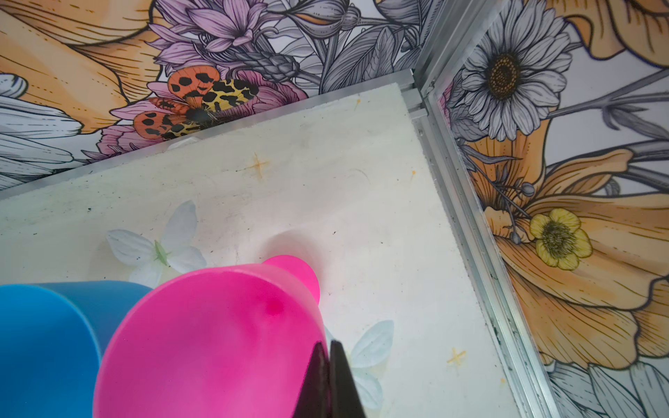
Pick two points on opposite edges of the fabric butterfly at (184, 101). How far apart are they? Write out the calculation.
Physical size: about 13.0 cm
Edge pixels: (134, 118), (246, 81)
Apparent size = sqrt((246 - 134)^2 + (118 - 81)^2) = 118 px
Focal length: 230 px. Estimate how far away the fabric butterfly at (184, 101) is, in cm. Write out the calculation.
Depth = focal length * physical size / apparent size = 230 * 13.0 / 118 = 25.3 cm
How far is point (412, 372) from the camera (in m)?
0.255
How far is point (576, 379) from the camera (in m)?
0.267
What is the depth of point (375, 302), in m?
0.264
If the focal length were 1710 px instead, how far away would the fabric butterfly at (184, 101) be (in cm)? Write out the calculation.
Depth = focal length * physical size / apparent size = 1710 * 13.0 / 118 = 188.4 cm
